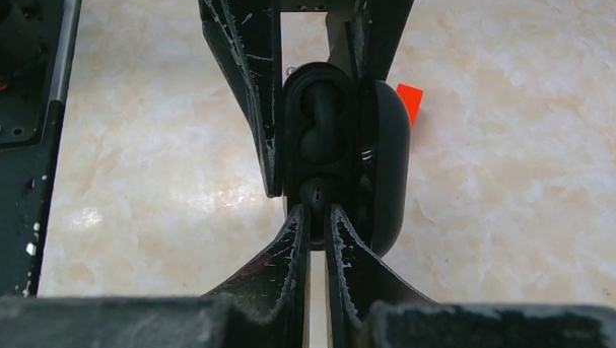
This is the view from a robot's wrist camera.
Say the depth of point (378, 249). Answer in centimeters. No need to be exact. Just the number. 14
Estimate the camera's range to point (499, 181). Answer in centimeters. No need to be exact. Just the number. 39
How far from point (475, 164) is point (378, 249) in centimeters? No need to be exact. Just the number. 29
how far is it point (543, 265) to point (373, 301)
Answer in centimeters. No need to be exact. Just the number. 34
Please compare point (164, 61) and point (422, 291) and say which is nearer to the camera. point (422, 291)
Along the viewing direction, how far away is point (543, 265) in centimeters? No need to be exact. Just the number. 35
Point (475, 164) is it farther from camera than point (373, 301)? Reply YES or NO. YES.
